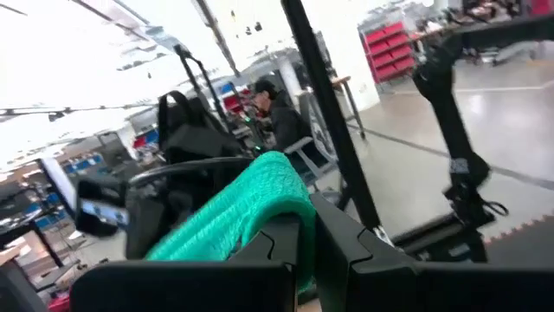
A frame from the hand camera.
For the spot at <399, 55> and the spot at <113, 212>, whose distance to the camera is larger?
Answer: the spot at <399, 55>
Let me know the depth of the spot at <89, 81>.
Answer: 4.54m
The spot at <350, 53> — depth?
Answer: 5.23m
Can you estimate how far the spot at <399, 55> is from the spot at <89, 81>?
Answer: 5.64m
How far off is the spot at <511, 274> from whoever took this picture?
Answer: 0.03m
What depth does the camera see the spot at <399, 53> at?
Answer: 5.52m
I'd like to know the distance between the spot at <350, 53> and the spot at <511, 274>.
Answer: 5.71m
